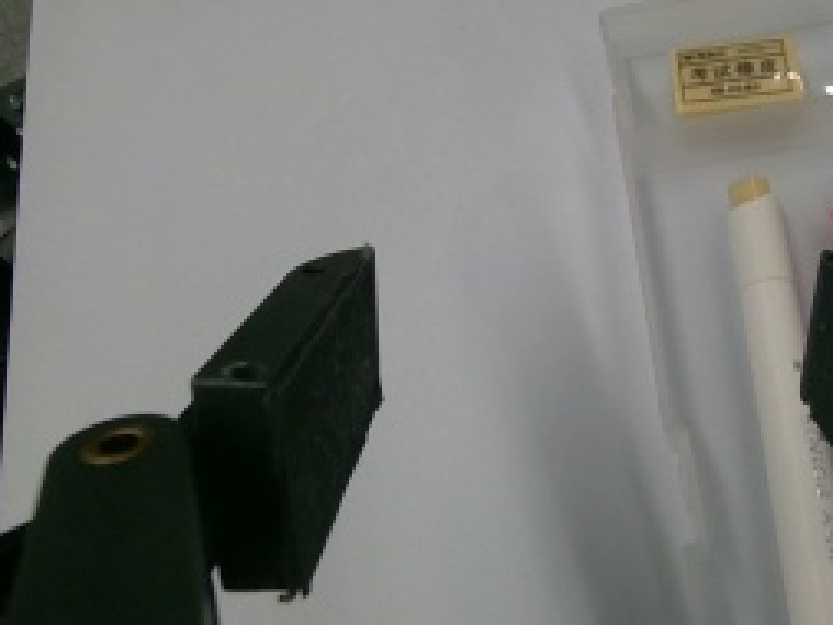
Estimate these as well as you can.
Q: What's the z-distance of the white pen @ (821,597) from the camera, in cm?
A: 13.0 centimetres
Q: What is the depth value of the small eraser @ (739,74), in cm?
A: 18.5 centimetres
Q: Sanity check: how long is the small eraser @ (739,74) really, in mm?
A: 32 millimetres
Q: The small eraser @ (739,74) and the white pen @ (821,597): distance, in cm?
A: 12.2 centimetres
